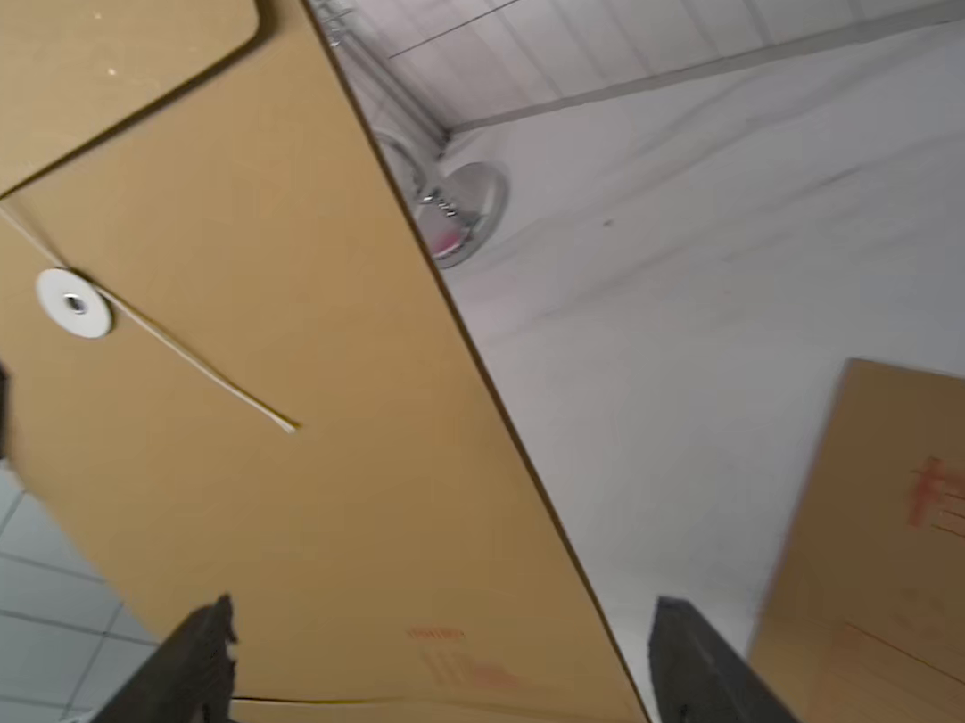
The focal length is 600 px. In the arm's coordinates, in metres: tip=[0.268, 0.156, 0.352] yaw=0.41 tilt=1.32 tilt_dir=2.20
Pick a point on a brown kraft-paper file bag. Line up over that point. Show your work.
Brown kraft-paper file bag: pixel (112, 26)
Spot straight below the gripper: below the image
Offset right in the image ≈ -0.024 m
Offset up in the image ≈ 0.096 m
Image right, in the arm's axes = (cos(yaw), sin(yaw)) = (cos(0.41), sin(0.41)) = (0.917, 0.399)
Image up, in the arm's axes = (-sin(yaw), cos(yaw)) = (-0.399, 0.917)
Move = offset right × image right + offset up × image up = -0.024 × (0.917, 0.399) + 0.096 × (-0.399, 0.917) = (-0.060, 0.078) m
New position = tip + move = (0.268, 0.156) + (-0.060, 0.078) = (0.208, 0.234) m
Length of the move = √((-0.060)² + 0.078²) = 0.098 m
Lined up to begin with (within 0.02 m)? 0.098 ≥ 0.02, so no
